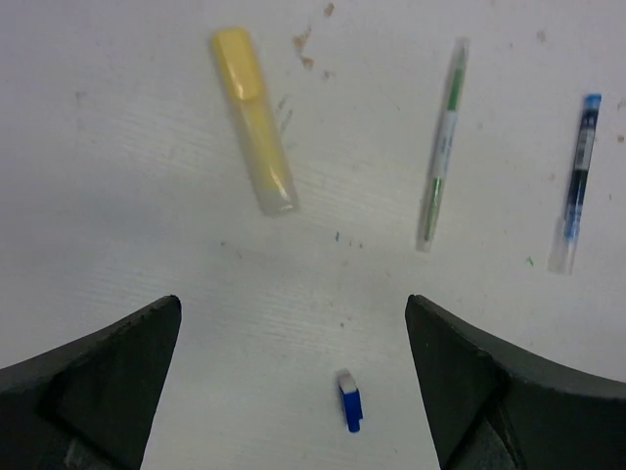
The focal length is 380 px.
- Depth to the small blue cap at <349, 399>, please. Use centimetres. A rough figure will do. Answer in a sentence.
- The small blue cap at <349, 399> is at a depth of 27 centimetres.
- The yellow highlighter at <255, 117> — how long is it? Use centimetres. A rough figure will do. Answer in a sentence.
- The estimated length of the yellow highlighter at <255, 117> is 12 centimetres.
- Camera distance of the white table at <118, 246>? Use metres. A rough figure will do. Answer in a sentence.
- The white table at <118, 246> lies at roughly 0.24 metres from the camera.
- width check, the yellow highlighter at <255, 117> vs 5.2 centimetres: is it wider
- No.
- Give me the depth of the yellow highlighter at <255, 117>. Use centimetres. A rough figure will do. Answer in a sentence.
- The estimated depth of the yellow highlighter at <255, 117> from the camera is 24 centimetres.
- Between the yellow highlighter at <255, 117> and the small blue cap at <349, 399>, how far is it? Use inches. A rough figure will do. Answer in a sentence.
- The real-world distance between the small blue cap at <349, 399> and the yellow highlighter at <255, 117> is approximately 8 inches.
